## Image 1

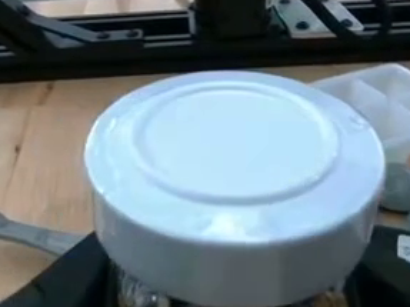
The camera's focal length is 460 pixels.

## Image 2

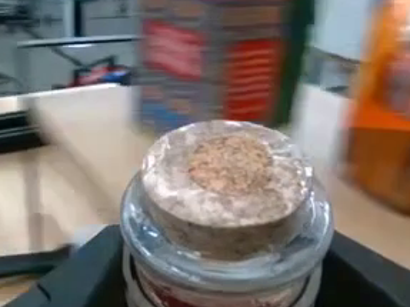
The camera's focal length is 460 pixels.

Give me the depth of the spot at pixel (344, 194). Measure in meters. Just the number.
0.199

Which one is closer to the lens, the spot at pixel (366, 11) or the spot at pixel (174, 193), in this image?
spot at pixel (174, 193)

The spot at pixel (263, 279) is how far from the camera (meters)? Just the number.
0.075

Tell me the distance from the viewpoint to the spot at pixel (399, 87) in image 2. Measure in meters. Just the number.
0.191

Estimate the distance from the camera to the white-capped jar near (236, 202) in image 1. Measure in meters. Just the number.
0.063

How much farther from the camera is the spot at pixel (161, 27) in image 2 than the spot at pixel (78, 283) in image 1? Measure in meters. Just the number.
0.143

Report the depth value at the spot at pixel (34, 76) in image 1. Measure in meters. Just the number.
0.318

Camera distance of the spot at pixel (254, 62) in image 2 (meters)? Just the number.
0.202

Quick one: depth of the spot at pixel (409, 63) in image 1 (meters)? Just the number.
0.327

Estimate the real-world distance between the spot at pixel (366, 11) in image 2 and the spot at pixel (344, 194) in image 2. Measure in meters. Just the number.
0.924

